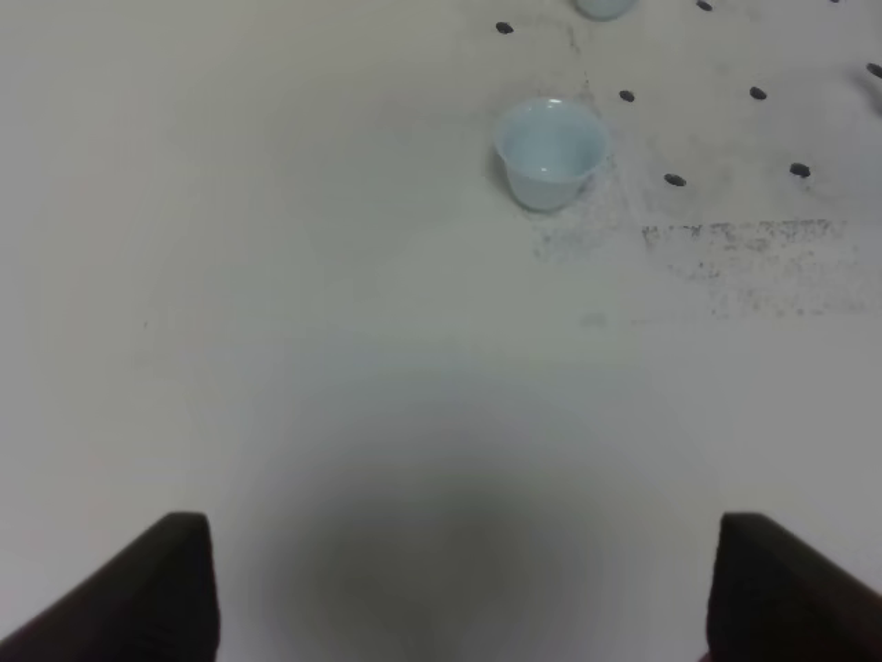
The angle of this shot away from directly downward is 33°.
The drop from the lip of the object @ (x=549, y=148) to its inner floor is 3.1 centimetres.
